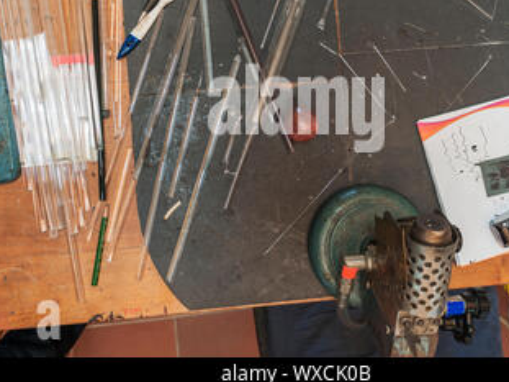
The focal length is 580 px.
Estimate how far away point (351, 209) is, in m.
0.794
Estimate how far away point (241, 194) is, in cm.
80.9
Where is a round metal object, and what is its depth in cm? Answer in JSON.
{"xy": [351, 230], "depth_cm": 78.8}
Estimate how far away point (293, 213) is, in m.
0.811
